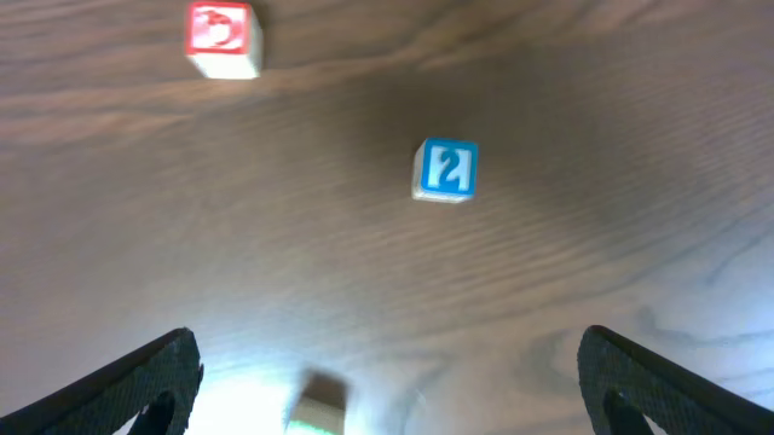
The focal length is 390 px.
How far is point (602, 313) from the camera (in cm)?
24.4
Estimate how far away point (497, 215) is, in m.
0.24
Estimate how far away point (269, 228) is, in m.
0.23
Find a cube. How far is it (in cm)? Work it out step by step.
Position in the image: (448, 157)
Edge pixels: (442, 200), (448, 139)
Size in pixels = √((448 − 442)² + (200 − 139)²) = 61 px
Physical size ≈ 3.3 cm
Depth = focal length × physical size / size in pixels = 390 × 3.3 / 61 = 21.1 cm
